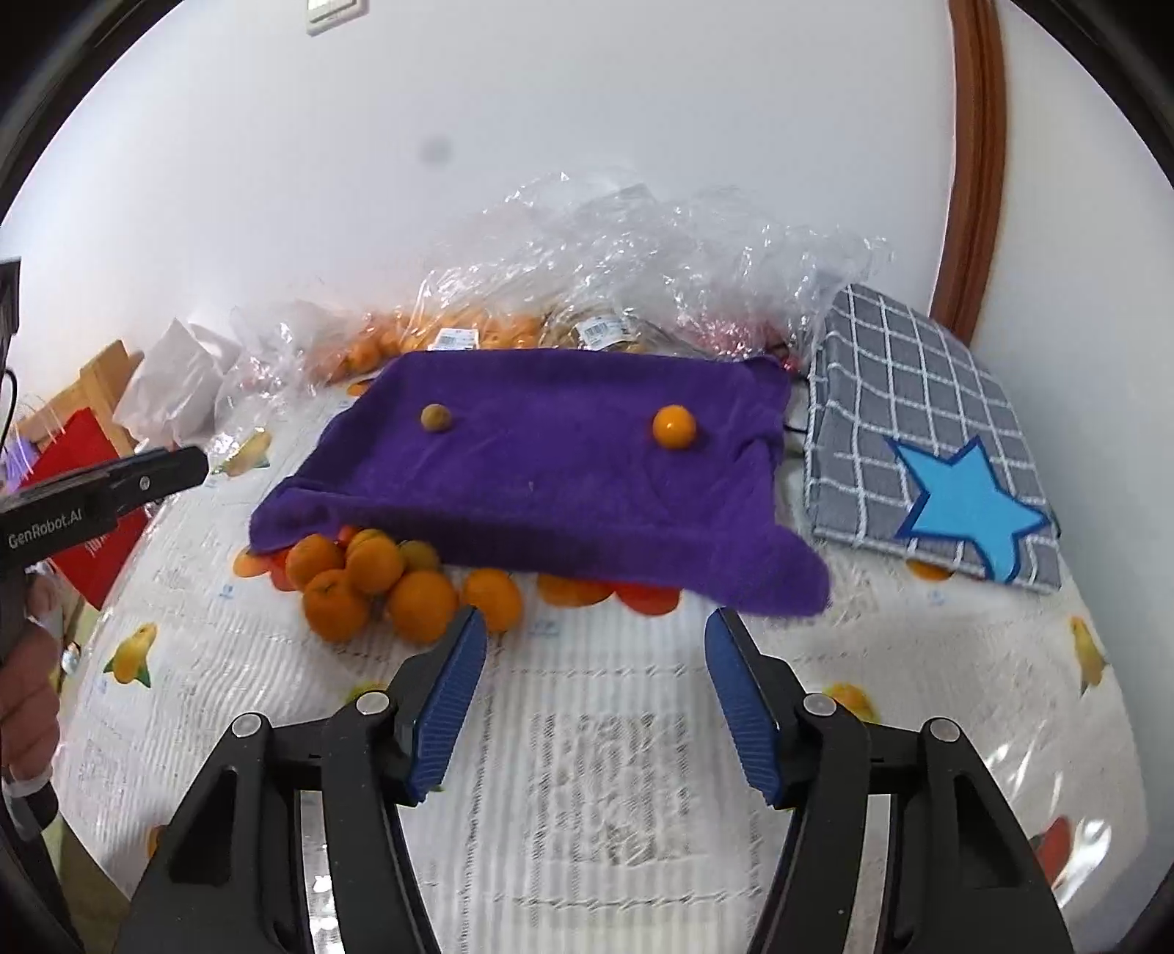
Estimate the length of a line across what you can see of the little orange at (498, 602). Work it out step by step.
Real size ≈ 3.6 cm
Opposite edges: (472, 572), (516, 623)
Size in the image = √((516 - 472)² + (623 - 572)²) = 67 px
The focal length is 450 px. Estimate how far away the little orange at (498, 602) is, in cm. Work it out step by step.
Depth = focal length × real size / size in the image = 450 × 3.6 / 67 = 24.2 cm
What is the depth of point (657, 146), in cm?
38.9
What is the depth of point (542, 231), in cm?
43.2
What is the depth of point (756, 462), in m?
0.278
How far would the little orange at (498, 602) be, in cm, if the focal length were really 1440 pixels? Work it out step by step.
Depth = focal length × real size / size in the image = 1440 × 3.6 / 67 = 77.4 cm
